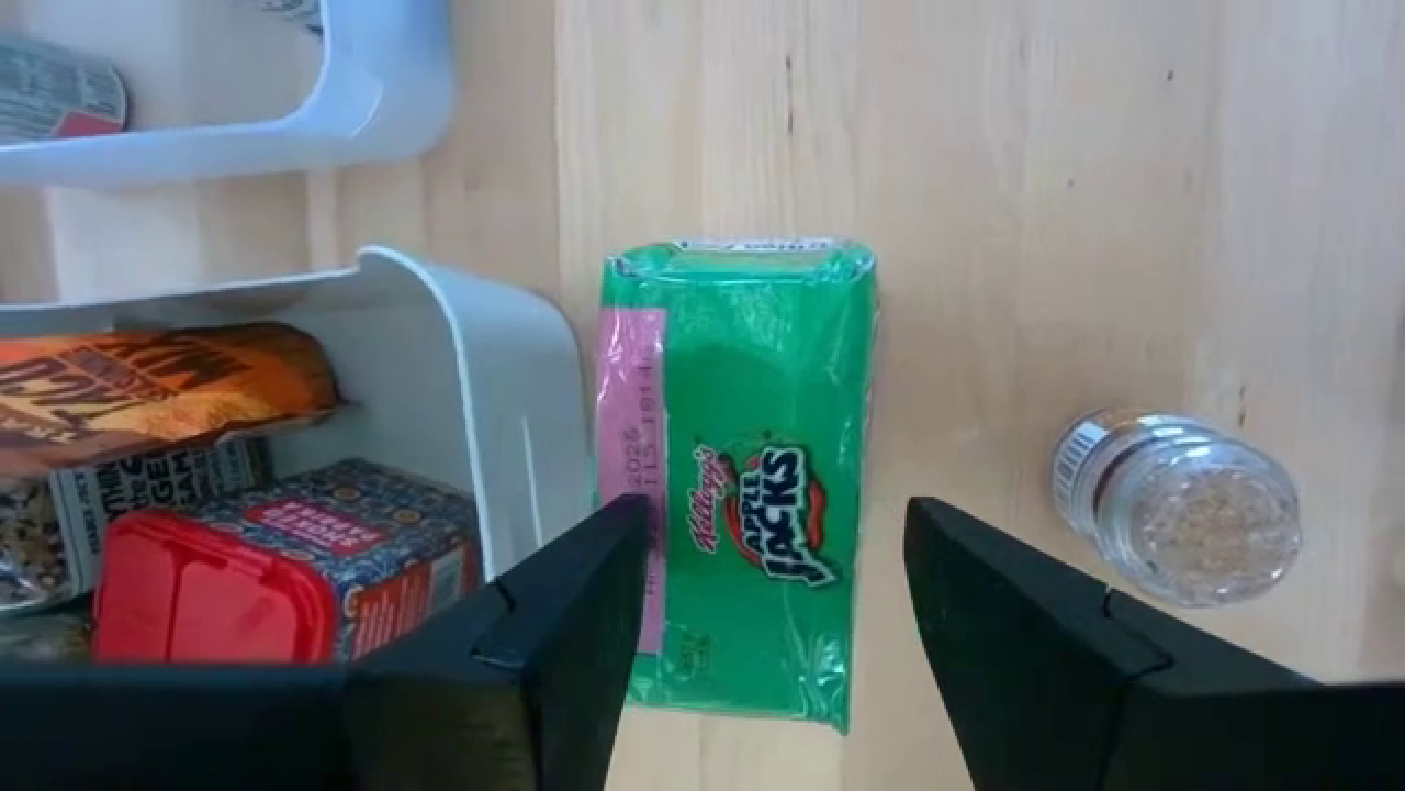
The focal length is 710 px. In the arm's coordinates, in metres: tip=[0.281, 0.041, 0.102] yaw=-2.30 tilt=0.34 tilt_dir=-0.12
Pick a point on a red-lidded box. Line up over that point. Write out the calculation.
Red-lidded box: pixel (242, 574)
Spot straight below the gripper: (774, 526)
Error right in the picture ≈ -0.131 m
Error up in the picture ≈ -0.026 m
Picture right, in the arm's axes = (cos(yaw), sin(yaw)) = (cos(-2.30), sin(-2.30)) = (-0.666, -0.746)
Picture up, in the arm's axes = (-sin(yaw), cos(yaw)) = (0.746, -0.666)
Move = error right × picture right + error up × picture up = -0.131 × (-0.666, -0.746) + (-0.026) × (0.746, -0.666) = (0.068, 0.115) m
Target = tip + move = (0.281, 0.041) + (0.068, 0.115) = (0.349, 0.156) m
Length of the move = √(0.068² + 0.115²) = 0.134 m
Lined up before moving (within 0.02 m)? 0.134 ≥ 0.02, so no
